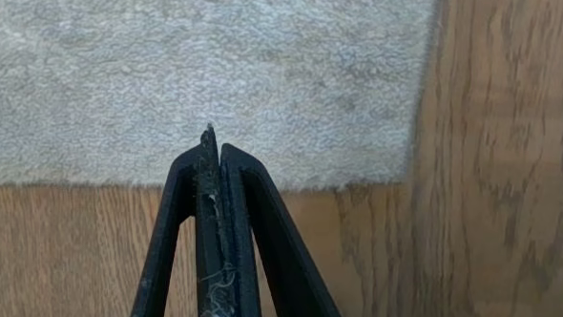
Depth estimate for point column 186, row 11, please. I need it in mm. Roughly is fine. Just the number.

417

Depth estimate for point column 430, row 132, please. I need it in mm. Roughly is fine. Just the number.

487

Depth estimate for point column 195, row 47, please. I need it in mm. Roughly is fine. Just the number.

424

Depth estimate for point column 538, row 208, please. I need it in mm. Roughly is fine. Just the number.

522

